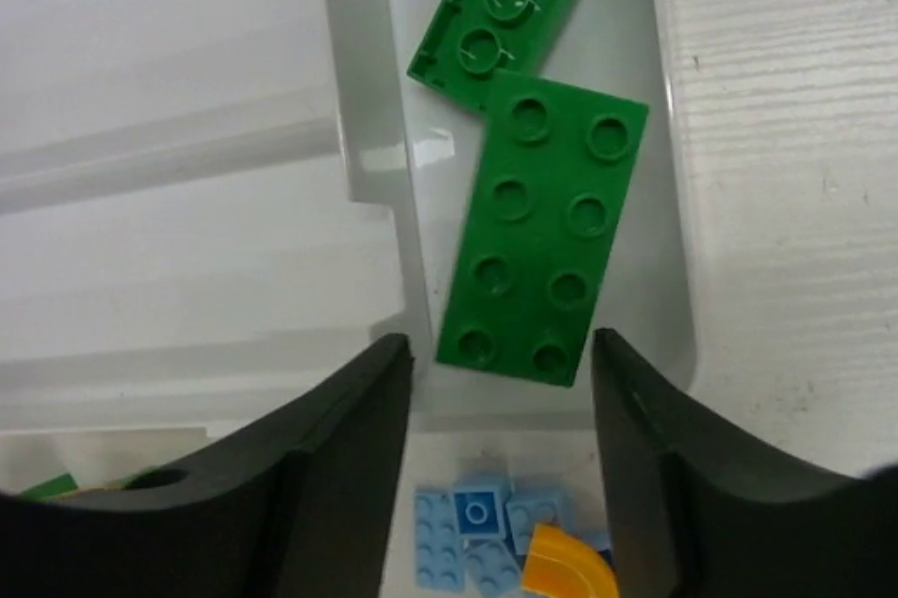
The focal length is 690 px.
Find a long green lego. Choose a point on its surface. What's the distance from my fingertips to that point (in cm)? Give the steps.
Where the fingertips would meet: pixel (500, 346), depth: about 14.9 cm
Long green lego: pixel (561, 143), depth: about 14.6 cm
Ahead = object depth - fingertip depth = 14.6 - 14.9 = -0.3 cm
Right of the fingertips: about 1.3 cm
Down from the fingertips: about -4.3 cm
Distance = sqrt(ahead^2 + right^2 + down^2) = sqrt((-0.3)^2 + 1.3^2 + (-4.3)^2) = 4.5 cm
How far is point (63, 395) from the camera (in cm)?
25.4
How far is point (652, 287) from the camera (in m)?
0.193
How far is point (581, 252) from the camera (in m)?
0.148
